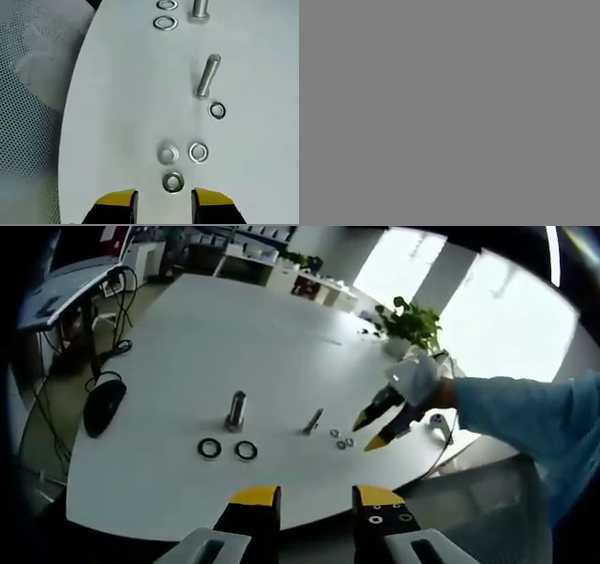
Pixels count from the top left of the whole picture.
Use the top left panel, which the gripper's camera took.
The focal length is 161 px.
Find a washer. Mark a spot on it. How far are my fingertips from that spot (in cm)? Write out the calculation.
Where the fingertips would meet: at (170, 186), depth ≈ 12.8 cm
Washer: at (173, 182), depth ≈ 13.8 cm
Forward = object depth - fingertip depth = 13.8 - 12.8 = 1.0 cm
Right of the fingertips ≈ 0.3 cm
Down from the fingertips ≈ 0.0 cm
Total distance = sqrt(forward^2 + right^2 + down^2) = sqrt(1.0^2 + 0.3^2 + 0.0^2) = 1.0 cm
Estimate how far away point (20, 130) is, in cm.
14.5
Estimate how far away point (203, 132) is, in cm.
15.0
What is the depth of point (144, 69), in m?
0.177
